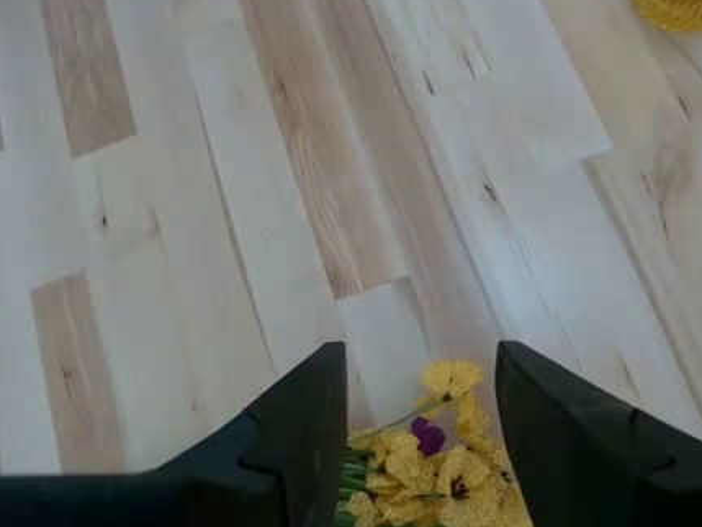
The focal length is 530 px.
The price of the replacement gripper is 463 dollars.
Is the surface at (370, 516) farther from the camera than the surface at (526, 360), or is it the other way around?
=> From the camera's viewpoint, the farther of the surface at (370, 516) and the surface at (526, 360) is the surface at (370, 516).
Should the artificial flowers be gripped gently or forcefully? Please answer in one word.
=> Gently
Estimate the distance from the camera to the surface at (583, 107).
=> The camera is separated from the surface at (583, 107) by 300 mm.
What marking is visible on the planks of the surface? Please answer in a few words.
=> Wood grain with dark knots
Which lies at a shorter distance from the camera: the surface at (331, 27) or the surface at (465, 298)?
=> Looking at the surface at (331, 27) and the surface at (465, 298), the camera sits closer to the surface at (465, 298).
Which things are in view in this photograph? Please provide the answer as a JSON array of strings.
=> ["black gripper fingers", "yellow artificial flowers", "purple flower", "green stems", "wood-plank surface", "partly visible yellow object"]
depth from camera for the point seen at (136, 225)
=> From the look of it, the point seen at (136, 225) is 331 mm from the camera.
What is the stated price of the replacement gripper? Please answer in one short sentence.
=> The replacement gripper is priced at 463 dollars.
